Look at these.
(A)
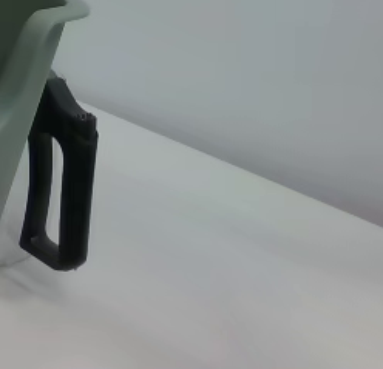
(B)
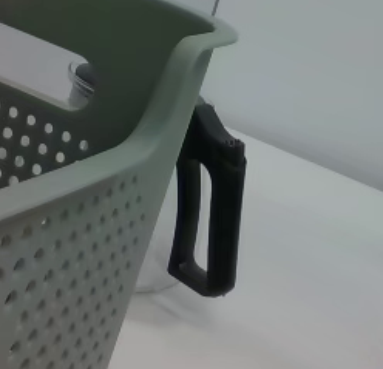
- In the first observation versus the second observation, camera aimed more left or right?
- Right.
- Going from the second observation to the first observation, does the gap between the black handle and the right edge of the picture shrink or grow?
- Grow.
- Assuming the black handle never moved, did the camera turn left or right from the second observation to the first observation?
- Right.
